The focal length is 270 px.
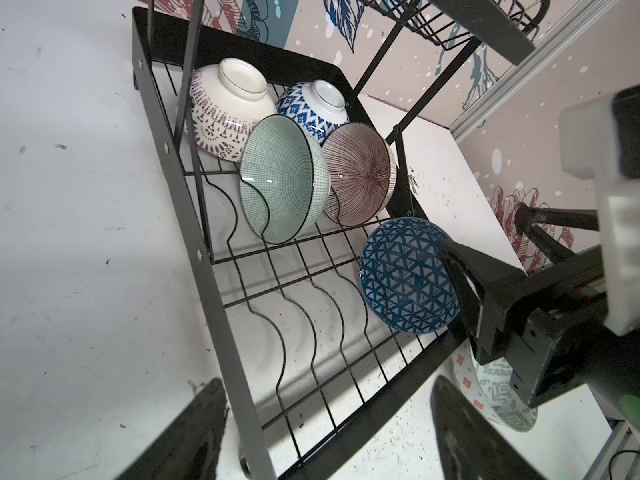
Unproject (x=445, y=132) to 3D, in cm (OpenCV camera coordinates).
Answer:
(35.0, -28.0, 73.4)

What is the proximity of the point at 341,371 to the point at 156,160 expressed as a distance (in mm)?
274

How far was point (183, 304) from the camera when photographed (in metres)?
0.234

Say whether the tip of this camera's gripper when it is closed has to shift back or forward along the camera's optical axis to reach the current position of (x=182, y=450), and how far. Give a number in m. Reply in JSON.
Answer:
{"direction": "back", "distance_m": 0.024}

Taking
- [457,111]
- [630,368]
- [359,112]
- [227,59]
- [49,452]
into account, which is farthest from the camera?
[457,111]

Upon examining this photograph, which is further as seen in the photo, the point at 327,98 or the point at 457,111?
the point at 457,111

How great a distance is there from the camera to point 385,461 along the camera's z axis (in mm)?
259

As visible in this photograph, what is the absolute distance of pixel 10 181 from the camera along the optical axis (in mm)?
214

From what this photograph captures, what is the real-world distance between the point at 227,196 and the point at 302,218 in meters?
0.101

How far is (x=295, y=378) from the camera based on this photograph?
250 millimetres

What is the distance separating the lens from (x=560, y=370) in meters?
0.128

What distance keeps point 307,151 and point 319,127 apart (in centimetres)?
11.0

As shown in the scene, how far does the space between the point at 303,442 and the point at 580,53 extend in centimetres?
86.8

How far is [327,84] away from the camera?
13.83 inches

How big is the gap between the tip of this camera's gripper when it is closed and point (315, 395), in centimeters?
17.9

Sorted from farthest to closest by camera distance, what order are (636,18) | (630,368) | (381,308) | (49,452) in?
(636,18), (381,308), (49,452), (630,368)

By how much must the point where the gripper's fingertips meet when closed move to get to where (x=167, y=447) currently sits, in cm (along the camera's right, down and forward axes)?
(-3.9, -0.2, -2.8)

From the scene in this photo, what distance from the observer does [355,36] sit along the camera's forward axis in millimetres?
526

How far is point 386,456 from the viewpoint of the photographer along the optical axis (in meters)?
0.262

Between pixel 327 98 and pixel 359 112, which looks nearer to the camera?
pixel 327 98

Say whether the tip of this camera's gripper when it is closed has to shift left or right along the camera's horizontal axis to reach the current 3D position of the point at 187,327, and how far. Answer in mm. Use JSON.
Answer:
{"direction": "left", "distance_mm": 112}

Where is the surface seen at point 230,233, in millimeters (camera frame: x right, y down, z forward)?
(-92, -6, 283)

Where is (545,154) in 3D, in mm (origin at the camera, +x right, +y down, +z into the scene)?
(539, -192, 622)

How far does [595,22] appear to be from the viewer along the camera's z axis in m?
0.546

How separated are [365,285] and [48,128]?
337mm

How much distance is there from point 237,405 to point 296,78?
1.295 ft
